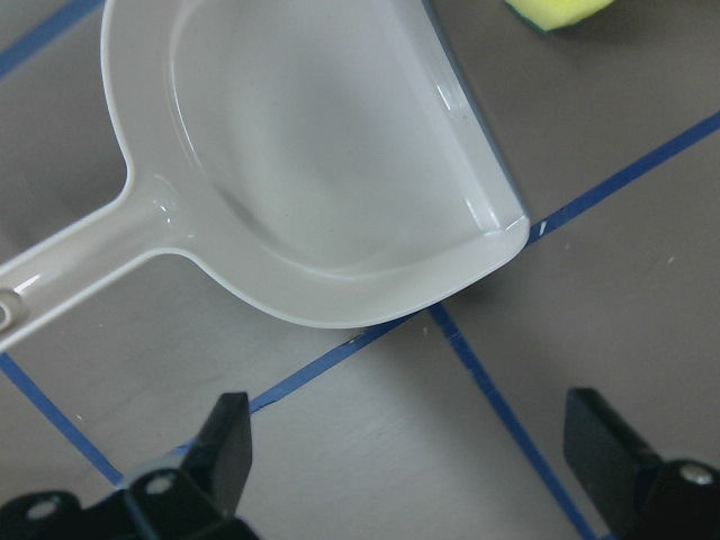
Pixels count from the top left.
**If a printer prints this photo starting from its top edge, which of the dustpan handle or the sponge gets printed first?**
the sponge

**If the two objects switched spots, which would shift left in the camera's view, the sponge or the dustpan handle?**
the sponge

**To put the sponge dead centre, is aiming the camera a bit more to the left the correct fix?**
no

